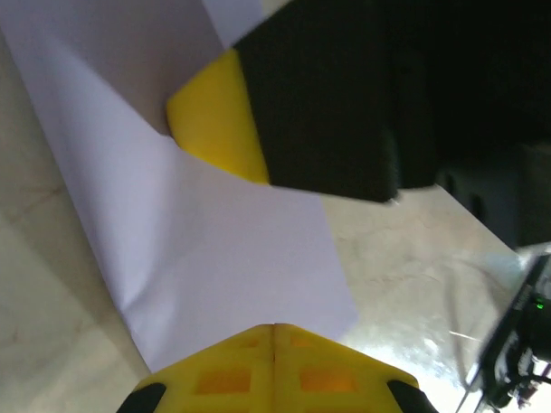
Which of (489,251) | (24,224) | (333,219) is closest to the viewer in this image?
(24,224)

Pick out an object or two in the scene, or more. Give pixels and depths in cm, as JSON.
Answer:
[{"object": "paper", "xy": [204, 226], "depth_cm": 12.3}]

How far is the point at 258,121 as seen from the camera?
8.6 centimetres

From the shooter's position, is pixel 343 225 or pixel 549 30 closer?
pixel 549 30

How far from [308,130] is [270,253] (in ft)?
0.228

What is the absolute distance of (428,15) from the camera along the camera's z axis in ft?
0.265

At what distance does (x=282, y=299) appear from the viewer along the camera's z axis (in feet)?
0.491

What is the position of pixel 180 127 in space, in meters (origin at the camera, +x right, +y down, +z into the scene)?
(-0.029, -0.024, 0.109)

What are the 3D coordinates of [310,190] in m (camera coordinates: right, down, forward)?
(0.009, -0.004, 0.092)

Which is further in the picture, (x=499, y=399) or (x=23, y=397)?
(x=499, y=399)

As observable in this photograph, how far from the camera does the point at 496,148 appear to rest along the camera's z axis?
7.5 cm

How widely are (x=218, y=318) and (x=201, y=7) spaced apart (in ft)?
0.354

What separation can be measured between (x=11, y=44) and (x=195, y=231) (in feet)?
0.232

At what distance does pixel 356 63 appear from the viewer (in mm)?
78

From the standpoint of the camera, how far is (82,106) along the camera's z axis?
0.096 metres

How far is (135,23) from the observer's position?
104 millimetres

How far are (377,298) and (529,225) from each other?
13.4 cm

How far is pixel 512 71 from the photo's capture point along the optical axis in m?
0.071
